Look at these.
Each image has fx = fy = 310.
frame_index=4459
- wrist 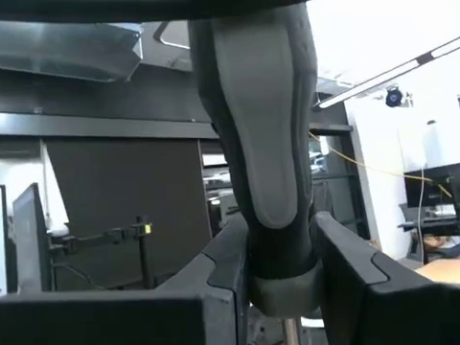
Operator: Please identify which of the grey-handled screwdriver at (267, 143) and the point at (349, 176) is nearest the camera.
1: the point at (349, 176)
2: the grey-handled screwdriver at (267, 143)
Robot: 2: the grey-handled screwdriver at (267, 143)
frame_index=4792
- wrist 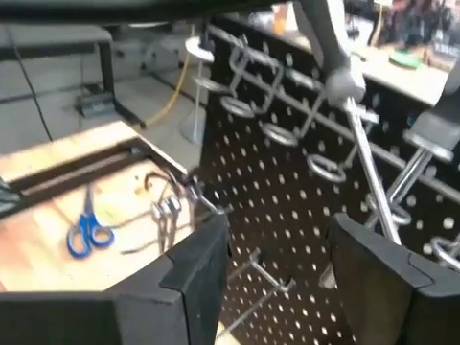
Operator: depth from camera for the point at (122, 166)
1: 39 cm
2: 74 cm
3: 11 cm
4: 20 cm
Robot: 2: 74 cm
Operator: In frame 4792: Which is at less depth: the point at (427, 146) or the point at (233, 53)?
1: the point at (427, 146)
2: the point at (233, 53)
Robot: 1: the point at (427, 146)
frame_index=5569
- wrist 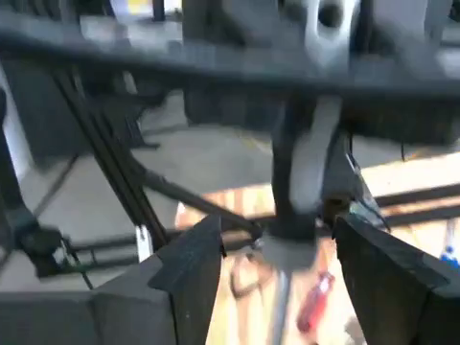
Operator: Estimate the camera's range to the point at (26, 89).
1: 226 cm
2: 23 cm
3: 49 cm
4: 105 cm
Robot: 1: 226 cm
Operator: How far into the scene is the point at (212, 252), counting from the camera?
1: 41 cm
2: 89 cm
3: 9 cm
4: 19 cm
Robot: 3: 9 cm
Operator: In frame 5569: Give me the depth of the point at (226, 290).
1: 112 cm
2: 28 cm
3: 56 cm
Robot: 3: 56 cm
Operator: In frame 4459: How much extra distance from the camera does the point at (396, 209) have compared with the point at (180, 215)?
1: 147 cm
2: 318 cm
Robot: 1: 147 cm
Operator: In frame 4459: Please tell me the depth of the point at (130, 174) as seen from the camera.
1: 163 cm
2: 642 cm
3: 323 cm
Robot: 3: 323 cm
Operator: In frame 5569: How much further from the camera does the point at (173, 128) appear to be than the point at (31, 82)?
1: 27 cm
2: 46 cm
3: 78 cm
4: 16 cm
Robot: 2: 46 cm
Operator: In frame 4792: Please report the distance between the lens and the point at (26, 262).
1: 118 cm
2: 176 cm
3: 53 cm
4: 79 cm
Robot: 3: 53 cm
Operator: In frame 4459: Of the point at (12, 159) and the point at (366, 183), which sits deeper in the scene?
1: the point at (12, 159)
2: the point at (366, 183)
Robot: 2: the point at (366, 183)
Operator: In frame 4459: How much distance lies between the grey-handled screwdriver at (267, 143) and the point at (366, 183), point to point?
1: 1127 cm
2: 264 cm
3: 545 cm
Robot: 3: 545 cm
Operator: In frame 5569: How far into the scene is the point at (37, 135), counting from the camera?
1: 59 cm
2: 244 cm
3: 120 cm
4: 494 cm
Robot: 2: 244 cm
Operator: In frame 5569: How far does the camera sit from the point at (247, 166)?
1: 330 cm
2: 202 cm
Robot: 2: 202 cm
